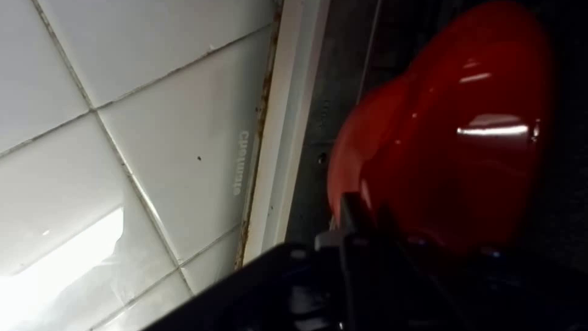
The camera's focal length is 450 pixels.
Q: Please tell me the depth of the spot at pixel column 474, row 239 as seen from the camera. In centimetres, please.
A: 19.8 centimetres
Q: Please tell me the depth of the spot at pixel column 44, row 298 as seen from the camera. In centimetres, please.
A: 22.1 centimetres
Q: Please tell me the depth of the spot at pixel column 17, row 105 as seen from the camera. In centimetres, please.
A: 18.3 centimetres
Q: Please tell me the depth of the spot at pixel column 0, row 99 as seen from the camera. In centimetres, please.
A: 17.8 centimetres
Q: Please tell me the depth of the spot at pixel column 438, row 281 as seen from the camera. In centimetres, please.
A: 10.3 centimetres
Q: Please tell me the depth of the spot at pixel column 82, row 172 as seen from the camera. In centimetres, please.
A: 21.0 centimetres
